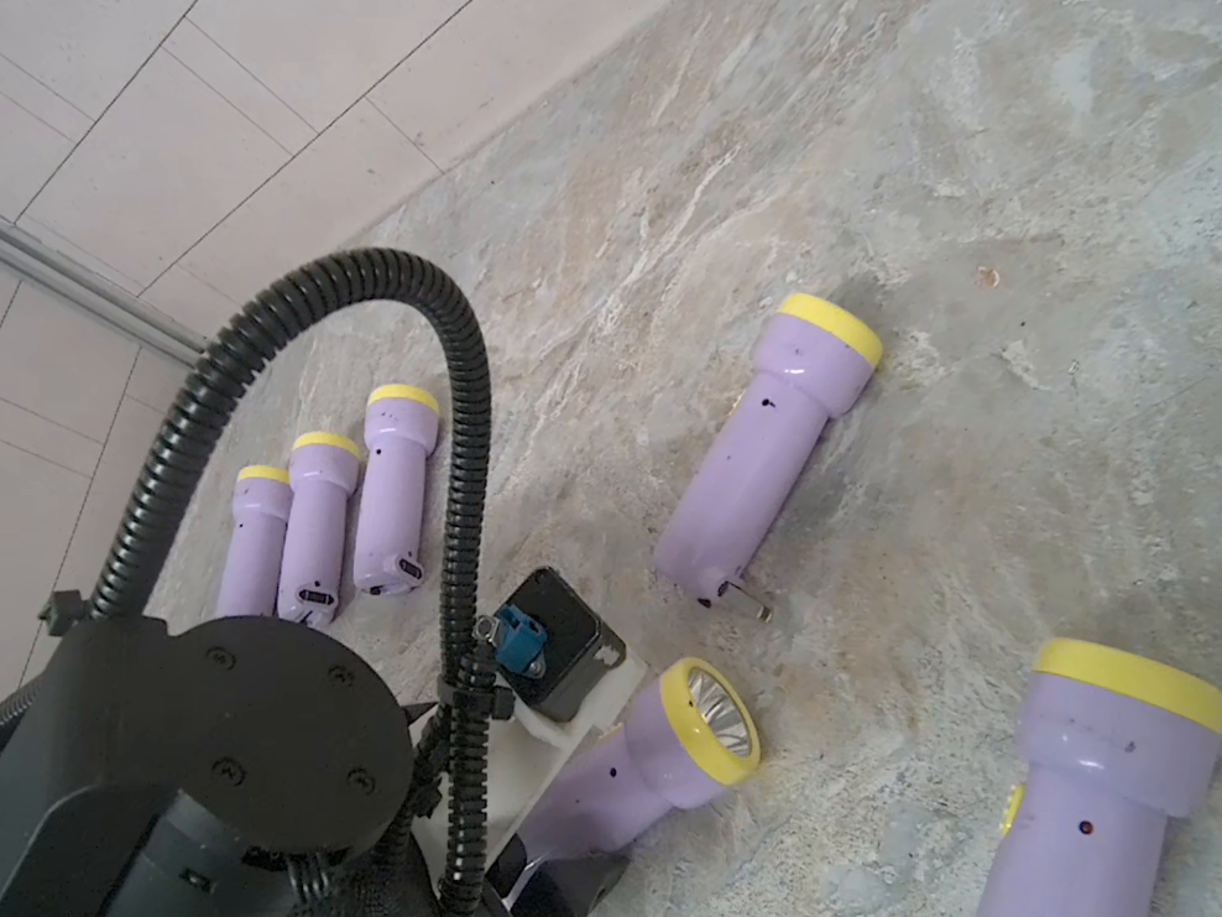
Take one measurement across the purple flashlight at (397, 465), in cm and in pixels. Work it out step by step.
Real size ~ 12.1 cm
Edge pixels: (385, 593), (405, 385)
Apparent size = sqrt((405 - 385)**2 + (593 - 385)**2) = 209 px
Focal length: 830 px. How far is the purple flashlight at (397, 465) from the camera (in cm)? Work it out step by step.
Depth = focal length * real size / apparent size = 830 * 12.1 / 209 = 48.1 cm
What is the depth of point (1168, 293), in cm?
28.5
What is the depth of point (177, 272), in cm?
84.3
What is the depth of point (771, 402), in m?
0.33
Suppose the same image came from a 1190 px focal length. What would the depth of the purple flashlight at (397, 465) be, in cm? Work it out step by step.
Depth = focal length * real size / apparent size = 1190 * 12.1 / 209 = 68.9 cm
